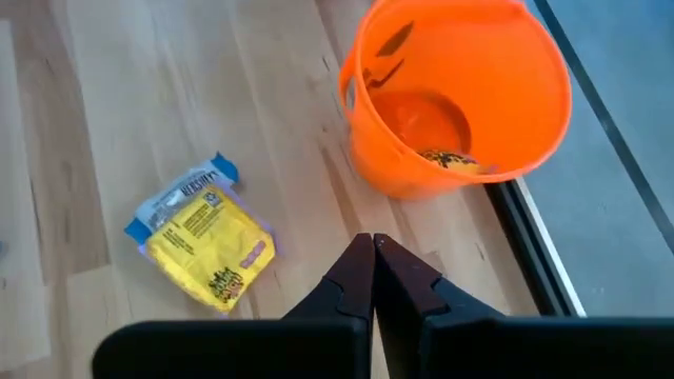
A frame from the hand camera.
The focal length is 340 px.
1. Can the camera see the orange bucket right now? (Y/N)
Y
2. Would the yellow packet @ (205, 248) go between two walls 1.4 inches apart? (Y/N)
N
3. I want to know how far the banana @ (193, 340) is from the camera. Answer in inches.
not in frame
